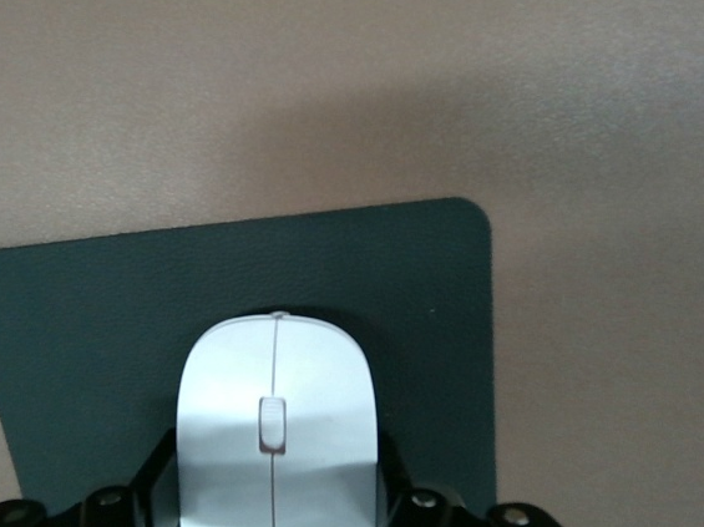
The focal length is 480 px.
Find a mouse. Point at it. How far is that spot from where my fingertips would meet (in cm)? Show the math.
Where the fingertips would meet: at (278, 470), depth ≈ 16.4 cm
Mouse: at (275, 419), depth ≈ 13.0 cm
Ahead = object depth - fingertip depth = 13.0 - 16.4 = -3.4 cm
Right of the fingertips ≈ 0.1 cm
Down from the fingertips ≈ -2.7 cm
Total distance = √(ahead² + right² + down²) = √((-3.4)² + 0.1² + (-2.7)²) = 4.3 cm
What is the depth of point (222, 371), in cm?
13.1
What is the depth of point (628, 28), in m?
0.13
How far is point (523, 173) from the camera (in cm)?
13.7
